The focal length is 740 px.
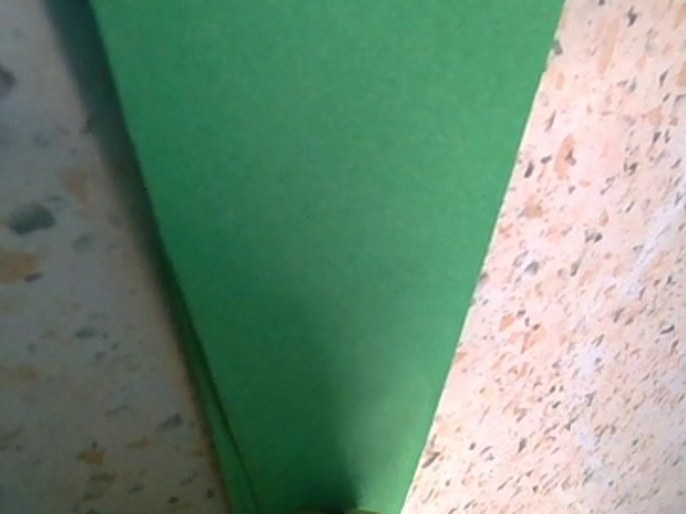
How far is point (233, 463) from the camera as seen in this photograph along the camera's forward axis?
7.4 centimetres

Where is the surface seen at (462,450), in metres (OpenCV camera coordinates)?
(0.018, 0.029, 0.110)

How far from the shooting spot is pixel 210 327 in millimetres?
61

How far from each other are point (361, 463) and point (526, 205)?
3.6 centimetres

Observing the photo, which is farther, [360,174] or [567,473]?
[567,473]

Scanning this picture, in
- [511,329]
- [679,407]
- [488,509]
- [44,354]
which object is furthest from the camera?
[679,407]

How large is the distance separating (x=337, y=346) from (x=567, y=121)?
38 mm

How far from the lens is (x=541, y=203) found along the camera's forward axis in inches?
3.54

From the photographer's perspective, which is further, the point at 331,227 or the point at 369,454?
the point at 369,454

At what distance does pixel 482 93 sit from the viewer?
68 mm

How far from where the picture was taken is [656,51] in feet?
0.294

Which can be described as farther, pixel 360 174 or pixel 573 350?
pixel 573 350

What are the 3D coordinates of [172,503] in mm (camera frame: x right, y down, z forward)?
(-17, 25, 72)

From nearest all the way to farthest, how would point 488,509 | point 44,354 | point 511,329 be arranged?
point 44,354, point 511,329, point 488,509

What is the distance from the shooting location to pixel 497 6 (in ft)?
0.209

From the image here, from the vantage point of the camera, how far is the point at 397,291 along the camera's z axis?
0.075 meters

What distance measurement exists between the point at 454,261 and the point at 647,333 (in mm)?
76

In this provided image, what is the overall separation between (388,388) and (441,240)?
19 mm

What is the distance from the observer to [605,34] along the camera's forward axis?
8.1cm

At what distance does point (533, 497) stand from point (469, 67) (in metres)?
0.103

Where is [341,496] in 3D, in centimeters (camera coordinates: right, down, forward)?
(0.0, 2.9, 8.8)

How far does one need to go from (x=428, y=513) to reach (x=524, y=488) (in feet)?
0.101

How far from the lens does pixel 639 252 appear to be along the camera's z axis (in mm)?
117
